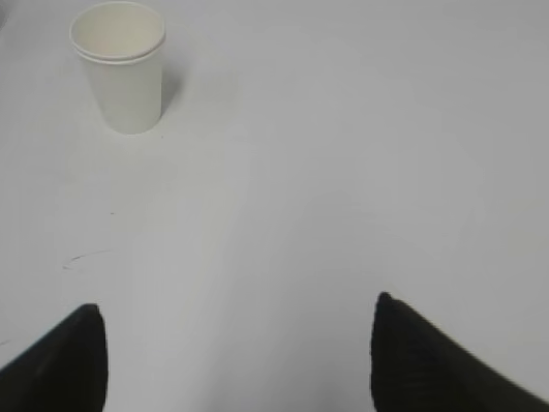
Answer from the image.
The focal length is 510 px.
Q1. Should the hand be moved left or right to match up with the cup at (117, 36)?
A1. Left, no doubt.

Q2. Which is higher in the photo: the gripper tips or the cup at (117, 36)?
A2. In the photo, the cup at (117, 36) appears higher than the gripper tips.

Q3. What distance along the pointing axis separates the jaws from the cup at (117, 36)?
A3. Something like 0.354 metres.

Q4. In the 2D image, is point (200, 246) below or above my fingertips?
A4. In the 2D image, point (200, 246) is above the fingertips.

